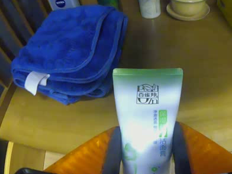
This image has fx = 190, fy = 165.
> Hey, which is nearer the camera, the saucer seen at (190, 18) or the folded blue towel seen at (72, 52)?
The folded blue towel
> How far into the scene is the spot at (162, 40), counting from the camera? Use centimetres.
36.1 cm
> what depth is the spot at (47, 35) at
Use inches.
12.2 in
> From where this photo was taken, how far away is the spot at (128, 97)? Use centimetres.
12.4 cm
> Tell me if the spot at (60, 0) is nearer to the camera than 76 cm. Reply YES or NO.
YES
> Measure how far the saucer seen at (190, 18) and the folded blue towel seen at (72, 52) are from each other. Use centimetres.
25.4 cm
